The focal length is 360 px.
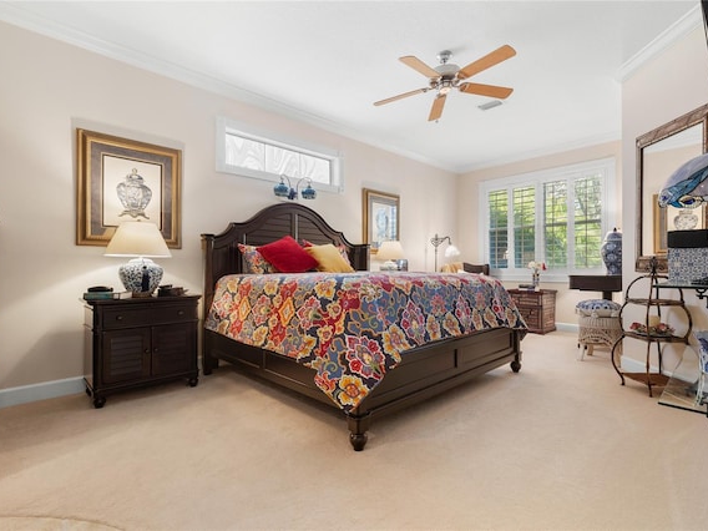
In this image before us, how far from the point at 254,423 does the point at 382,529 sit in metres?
1.22

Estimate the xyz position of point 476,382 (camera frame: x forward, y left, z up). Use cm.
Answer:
(312, -107, -101)

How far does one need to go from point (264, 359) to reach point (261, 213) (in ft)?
6.10

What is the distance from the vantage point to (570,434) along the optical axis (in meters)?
2.11

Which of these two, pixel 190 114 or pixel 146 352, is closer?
pixel 146 352

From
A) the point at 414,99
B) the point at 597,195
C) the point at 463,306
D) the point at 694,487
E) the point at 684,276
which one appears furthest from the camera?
the point at 597,195

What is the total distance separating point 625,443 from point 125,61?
464cm

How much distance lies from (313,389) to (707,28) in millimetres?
2319

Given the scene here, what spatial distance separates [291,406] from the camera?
2615 mm

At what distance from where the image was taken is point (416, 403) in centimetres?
238

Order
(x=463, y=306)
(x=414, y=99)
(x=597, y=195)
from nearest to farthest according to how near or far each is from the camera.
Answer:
1. (x=463, y=306)
2. (x=414, y=99)
3. (x=597, y=195)

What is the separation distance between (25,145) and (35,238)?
70 cm

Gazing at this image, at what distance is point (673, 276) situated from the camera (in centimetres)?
134

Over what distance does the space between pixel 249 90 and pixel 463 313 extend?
10.5 feet

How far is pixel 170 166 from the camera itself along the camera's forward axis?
3470 millimetres

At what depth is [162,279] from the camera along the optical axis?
343 cm

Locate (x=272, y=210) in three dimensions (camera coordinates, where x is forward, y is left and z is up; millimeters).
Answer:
(4121, 916, 624)

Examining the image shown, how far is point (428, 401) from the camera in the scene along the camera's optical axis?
268 centimetres

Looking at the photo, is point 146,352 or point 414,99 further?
point 414,99

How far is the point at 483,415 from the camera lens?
94.9 inches

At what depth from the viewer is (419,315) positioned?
2.35 meters

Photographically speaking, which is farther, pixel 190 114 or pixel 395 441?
pixel 190 114

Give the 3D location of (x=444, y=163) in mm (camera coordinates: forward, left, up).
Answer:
(6561, -1648, 1848)
